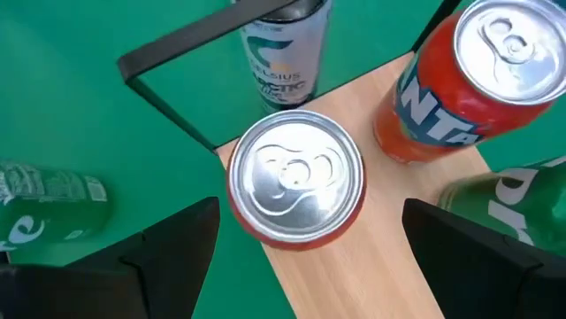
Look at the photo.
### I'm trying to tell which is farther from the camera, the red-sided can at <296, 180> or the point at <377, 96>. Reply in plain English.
Looks like the point at <377, 96>.

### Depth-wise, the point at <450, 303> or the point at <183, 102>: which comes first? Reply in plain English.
Pretty sure it's the point at <450, 303>.

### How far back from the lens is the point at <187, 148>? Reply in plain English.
Depth: 11.4 in.

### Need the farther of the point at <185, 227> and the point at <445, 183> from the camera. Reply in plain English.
The point at <445, 183> is further.

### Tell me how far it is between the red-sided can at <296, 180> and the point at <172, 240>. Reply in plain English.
~2.2 in

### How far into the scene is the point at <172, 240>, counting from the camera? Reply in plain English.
Around 2.8 in.

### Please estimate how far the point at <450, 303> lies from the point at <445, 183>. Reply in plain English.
~6.8 in

